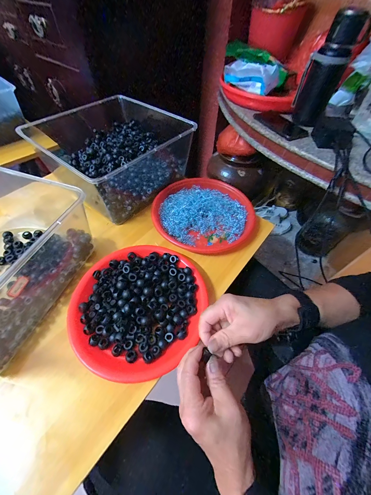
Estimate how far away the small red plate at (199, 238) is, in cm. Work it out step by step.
Endpoints: (151, 215), (255, 215)
Real size ≈ 25.7 cm
Apparent size = 255 - 151 = 104 px
Focal length ≈ 200 px
Depth = focal length × real size / apparent size = 200 × 25.7 / 104 = 49.4 cm
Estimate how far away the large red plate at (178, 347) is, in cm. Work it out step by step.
Endpoints: (68, 306), (208, 305)
Real size ≈ 24.8 cm
Apparent size = √((208 - 68)² + (306 - 305)²) = 140 px
Depth = focal length × real size / apparent size = 200 × 24.8 / 140 = 35.4 cm
